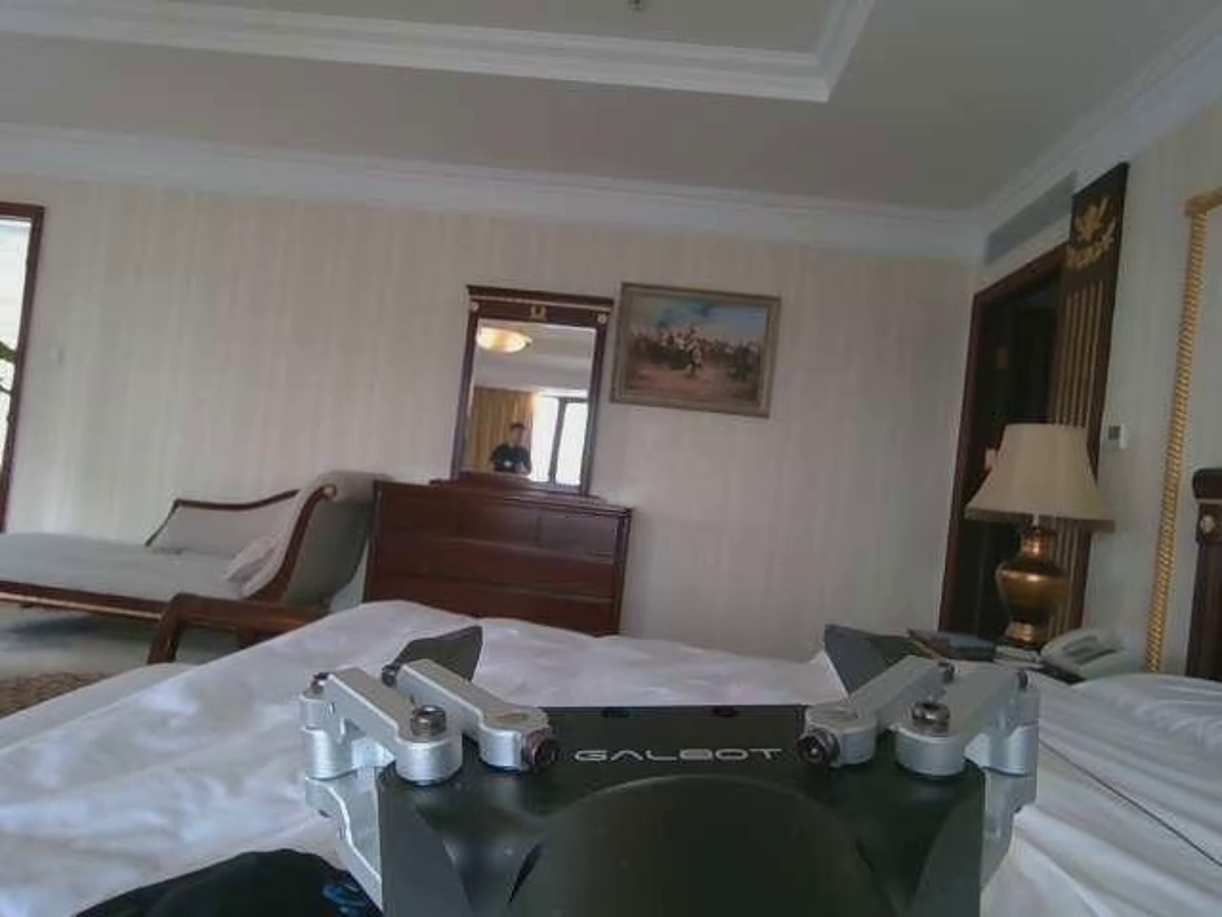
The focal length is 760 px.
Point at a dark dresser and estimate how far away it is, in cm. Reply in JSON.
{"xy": [468, 549], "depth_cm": 327.0}
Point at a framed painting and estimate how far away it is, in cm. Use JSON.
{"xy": [694, 348], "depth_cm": 369.2}
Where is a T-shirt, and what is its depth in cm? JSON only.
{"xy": [510, 459], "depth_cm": 370.7}
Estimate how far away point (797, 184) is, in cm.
349.0
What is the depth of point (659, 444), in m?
3.70
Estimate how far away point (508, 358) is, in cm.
370.7
